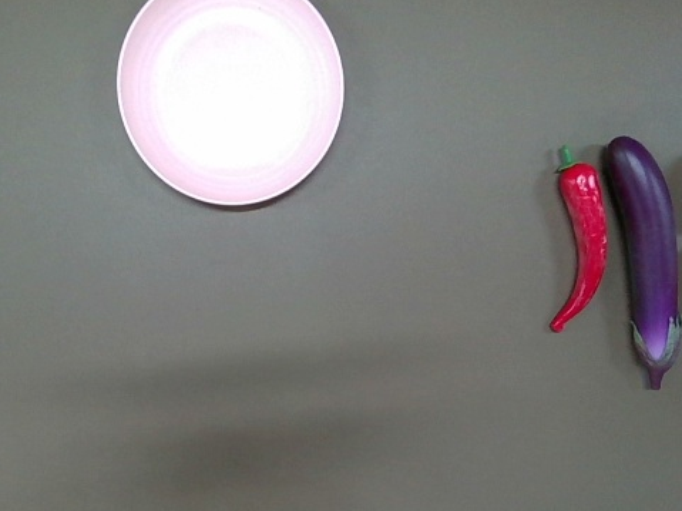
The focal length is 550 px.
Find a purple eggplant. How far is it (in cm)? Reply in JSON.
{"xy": [634, 172], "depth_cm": 49.8}
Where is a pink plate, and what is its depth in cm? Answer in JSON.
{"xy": [232, 80], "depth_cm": 49.4}
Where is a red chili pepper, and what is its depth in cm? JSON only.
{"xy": [580, 187], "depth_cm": 50.8}
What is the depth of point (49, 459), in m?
0.555
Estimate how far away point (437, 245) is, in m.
0.534
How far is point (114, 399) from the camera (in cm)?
54.7
